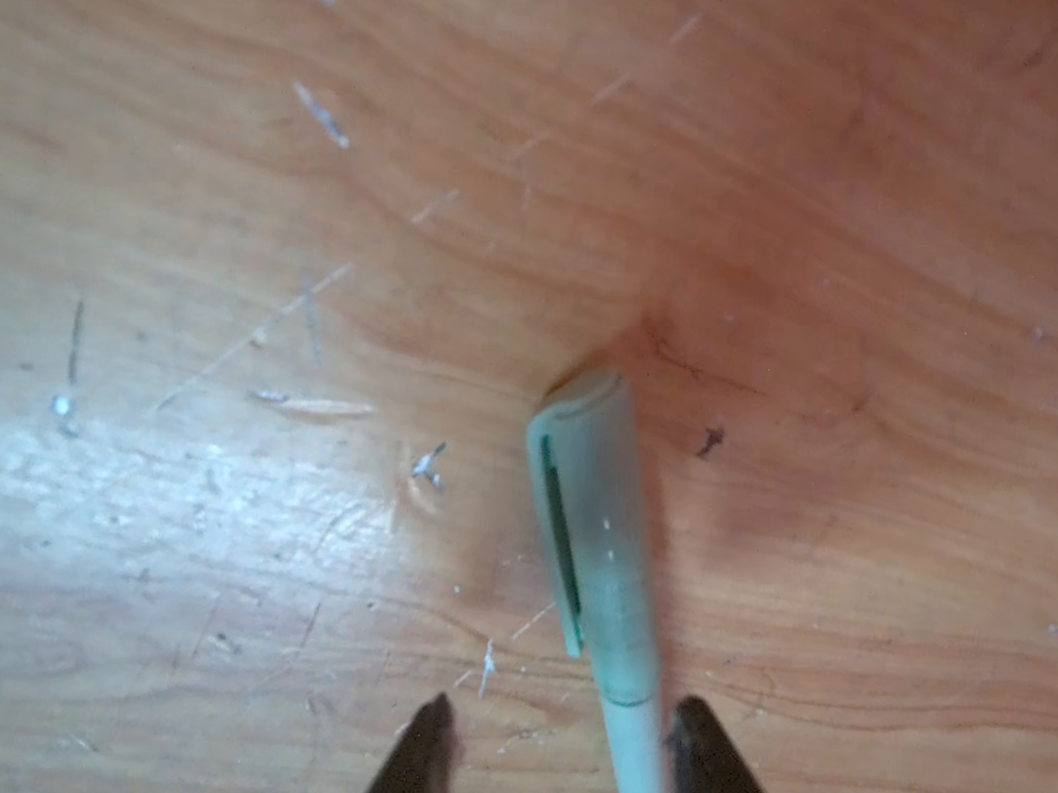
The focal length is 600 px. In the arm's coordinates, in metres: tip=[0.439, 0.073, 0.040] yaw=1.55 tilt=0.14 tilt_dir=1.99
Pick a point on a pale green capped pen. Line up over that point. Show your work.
Pale green capped pen: at (601, 556)
Where the gripper would land: (542, 624)
Offset right in the image ≈ 0.010 m
Offset up in the image ≈ 0.020 m
Image right, in the arm's axes = (cos(yaw), sin(yaw)) = (cos(1.55), sin(1.55)) = (0.021, 1.000)
Image up, in the arm's axes = (-sin(yaw), cos(yaw)) = (-1.000, 0.021)
Move = offset right × image right + offset up × image up = 0.010 × (0.021, 1.000) + 0.020 × (-1.000, 0.021) = (-0.020, 0.010) m
New position = tip + move = (0.439, 0.073) + (-0.020, 0.010) = (0.419, 0.083) m
Distance to move = √((-0.020)² + 0.010²) = 0.022 m
Lined up before moving (within 0.02 m)? 0.022 ≥ 0.02, so no
